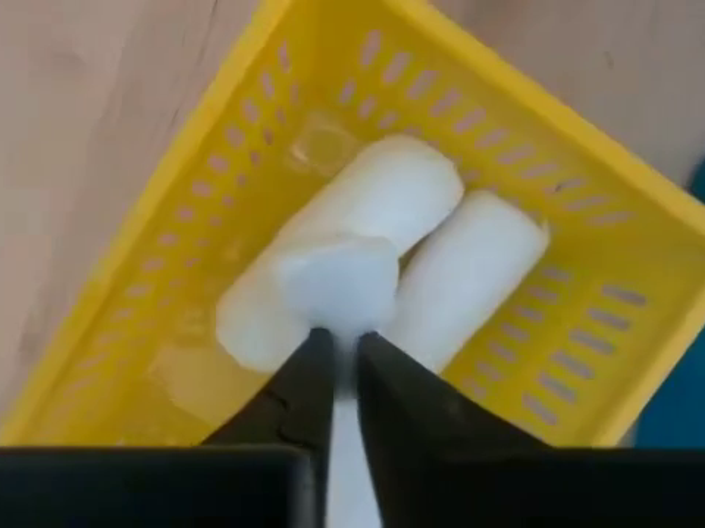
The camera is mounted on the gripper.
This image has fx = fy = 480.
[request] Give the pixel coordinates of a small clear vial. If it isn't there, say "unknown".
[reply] unknown
[request] How much distance separates the camera from the yellow basket at <575, 191>, in inches? If it isn't there, say "unknown".
[reply] 4.7 inches
[request] Which would the camera see as farther away: the spot at pixel <82, 84> or the white roll at <340, 279>? If it isn't there, say "unknown".
[reply] the spot at pixel <82, 84>
